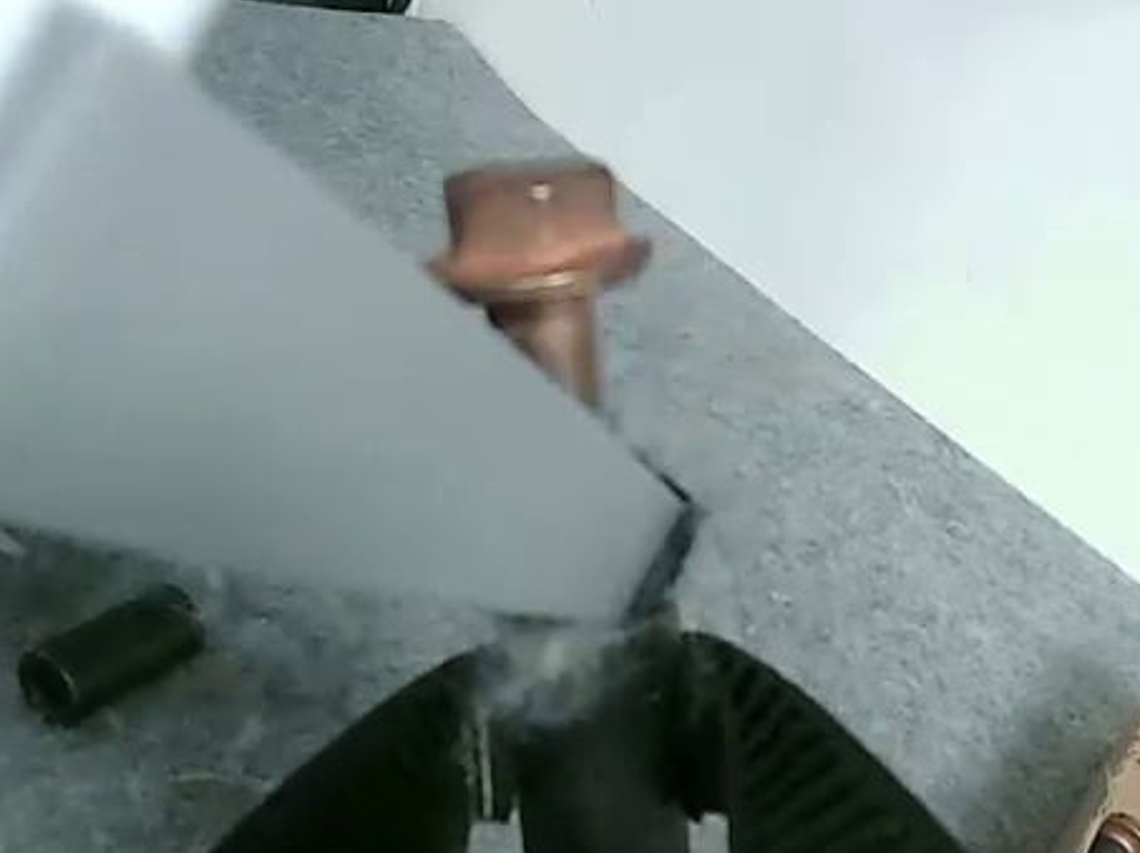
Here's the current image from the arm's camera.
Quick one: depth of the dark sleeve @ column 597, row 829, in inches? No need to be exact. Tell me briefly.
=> 4 inches from the camera.
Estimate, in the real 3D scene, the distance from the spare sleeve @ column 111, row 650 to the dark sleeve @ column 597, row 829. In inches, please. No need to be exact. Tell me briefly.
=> Roughly 7 inches.
